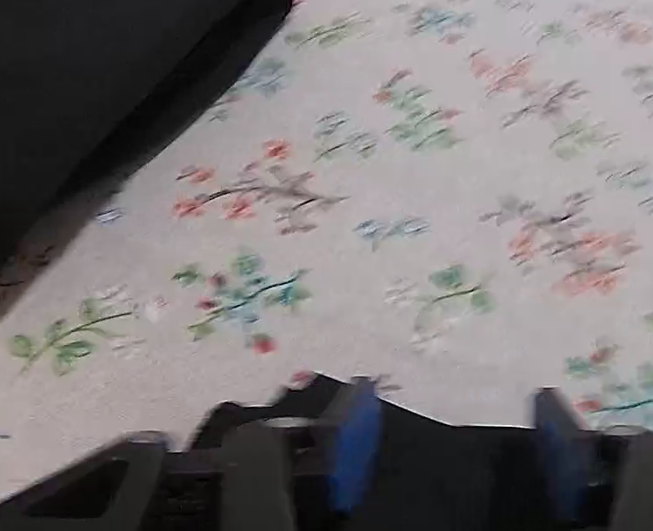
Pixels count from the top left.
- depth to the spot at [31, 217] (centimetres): 19
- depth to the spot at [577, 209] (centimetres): 24
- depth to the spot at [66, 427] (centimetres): 17
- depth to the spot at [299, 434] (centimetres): 10
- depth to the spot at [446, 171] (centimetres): 25
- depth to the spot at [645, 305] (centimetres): 21
